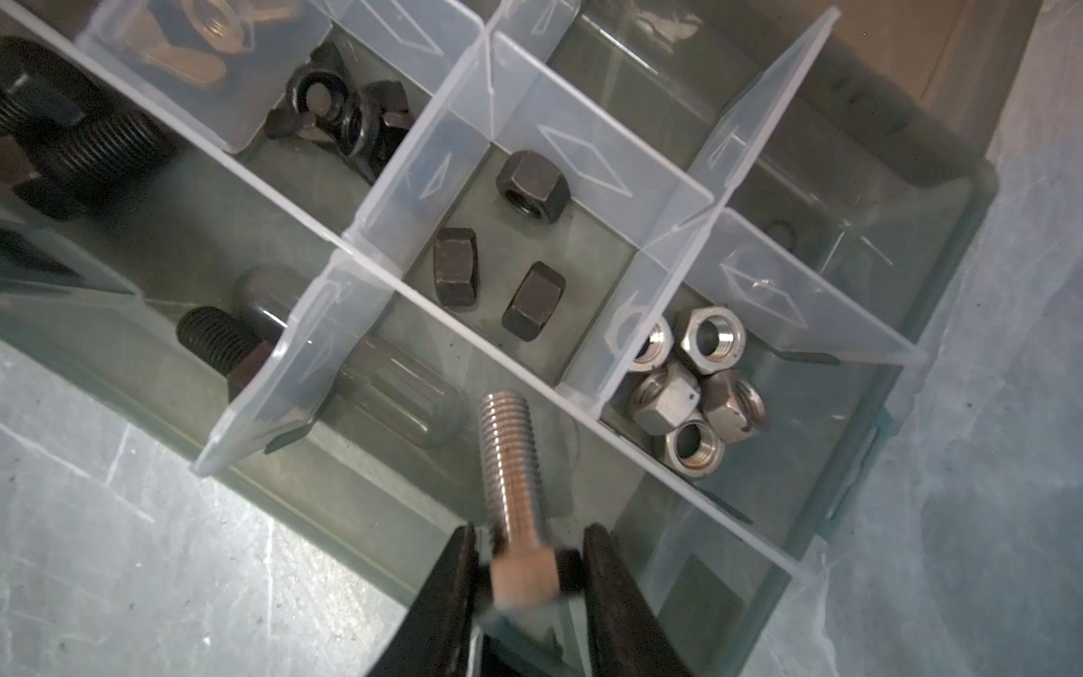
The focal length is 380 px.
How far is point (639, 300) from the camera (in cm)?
11.3
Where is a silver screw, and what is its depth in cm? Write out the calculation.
Location: (516, 471)
Opposite edges: (483, 475), (538, 469)
Span in the image = √((538 − 483)² + (475 − 469)²) = 55 px
Actual span ≈ 1.3 cm
Distance = focal length × actual span / span in the image = 380 × 1.3 / 55 = 9.0 cm
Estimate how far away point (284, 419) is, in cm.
11.8
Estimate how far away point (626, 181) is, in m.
0.115
